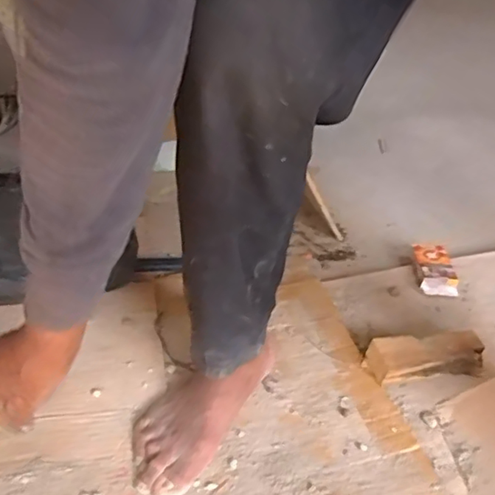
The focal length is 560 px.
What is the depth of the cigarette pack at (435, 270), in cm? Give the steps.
Opposite edges: (428, 243), (441, 297)
Actual span: about 8.7 cm
Span in the image = sqrt((441 - 428)^2 + (297 - 243)^2) = 56 px
Distance from the camera = focal length * actual span / span in the image = 560 * 8.7 / 56 = 87.0 cm
